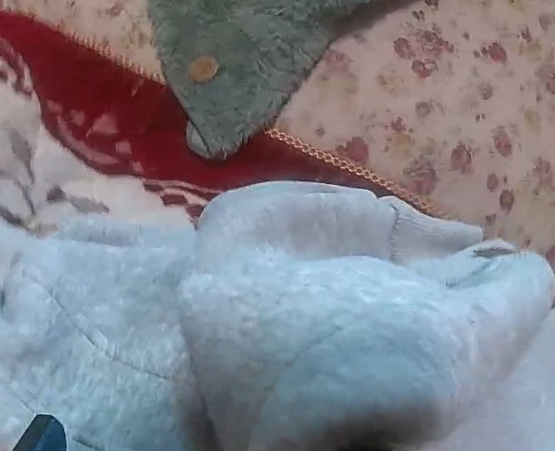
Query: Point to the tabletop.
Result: I don't see any tabletop in this image.
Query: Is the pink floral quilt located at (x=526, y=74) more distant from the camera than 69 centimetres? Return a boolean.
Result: False
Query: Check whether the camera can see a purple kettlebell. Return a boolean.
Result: False
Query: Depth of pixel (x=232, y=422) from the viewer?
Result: 10.5 centimetres
